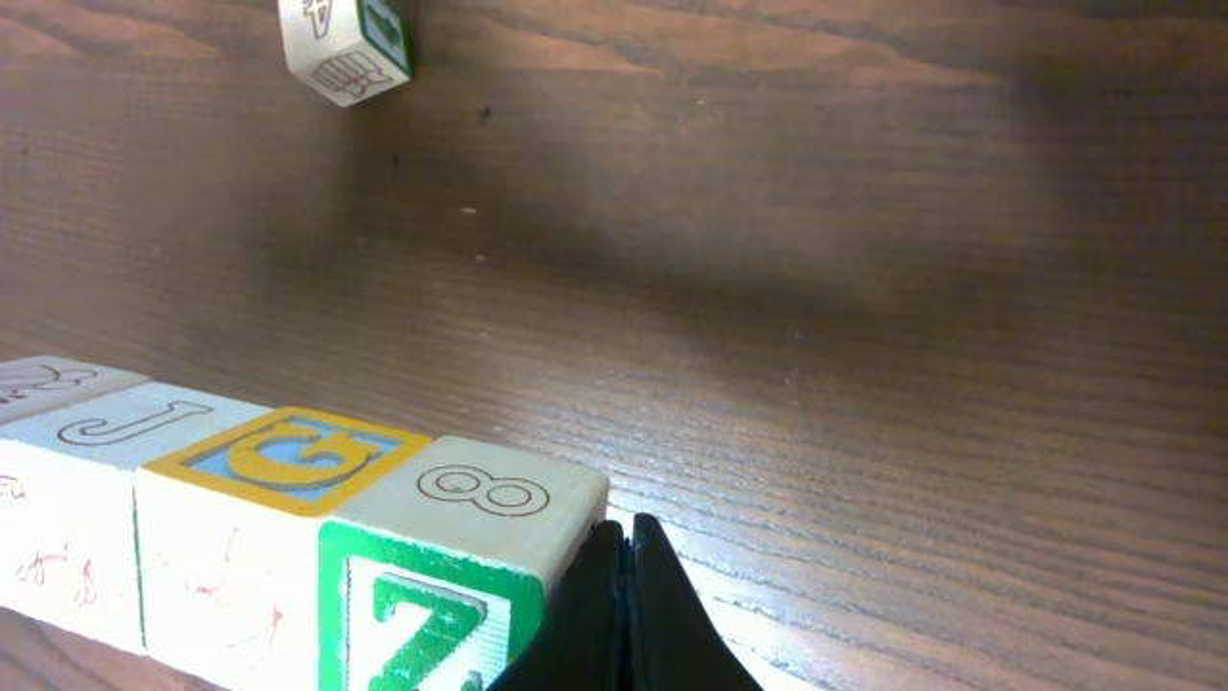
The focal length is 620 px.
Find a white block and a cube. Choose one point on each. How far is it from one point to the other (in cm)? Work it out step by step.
White block: at (73, 450), depth ≈ 9.5 cm
Cube: at (449, 546), depth ≈ 7.7 cm
Offset in the image plane ≈ 6.3 cm
Depth offset = 9.5 - 7.7 = 1.8 cm
Distance = sqrt(offset in the image plane^2 + depth offset^2) = sqrt(6.3^2 + 1.8^2) = 6.6 cm
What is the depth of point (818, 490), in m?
0.18
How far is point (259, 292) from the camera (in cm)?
23.7
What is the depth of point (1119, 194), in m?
0.16
